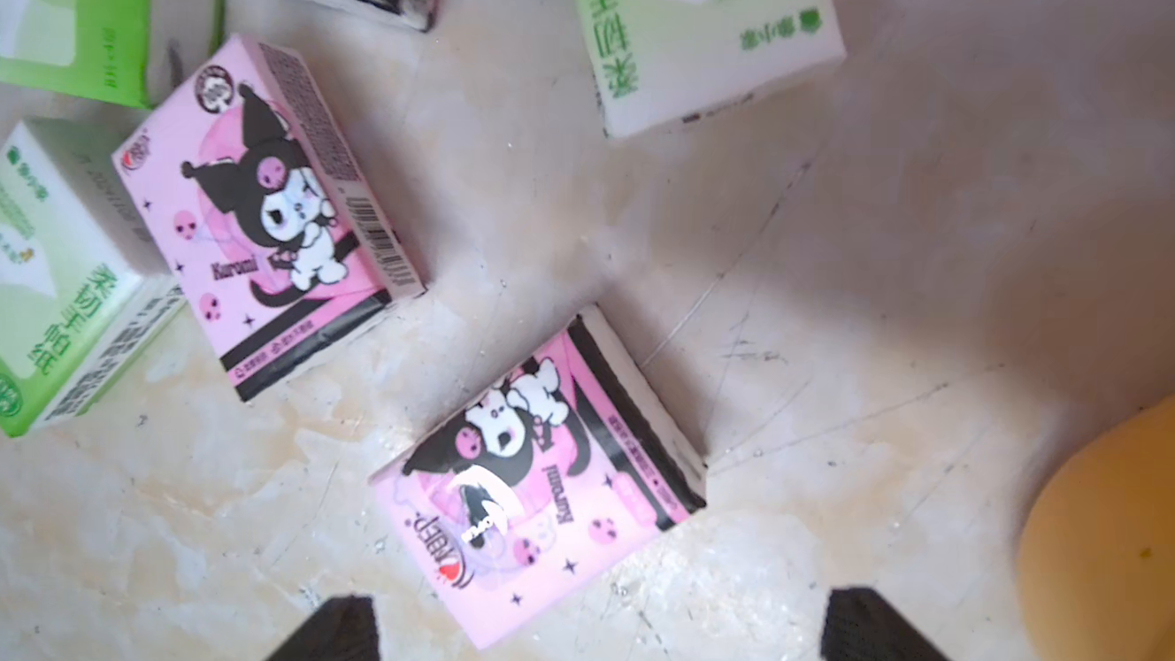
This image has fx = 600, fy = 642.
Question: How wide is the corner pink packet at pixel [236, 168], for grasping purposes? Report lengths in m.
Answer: Approx. 0.055 m.

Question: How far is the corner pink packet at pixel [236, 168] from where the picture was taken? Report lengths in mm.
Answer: Approx. 151 mm.

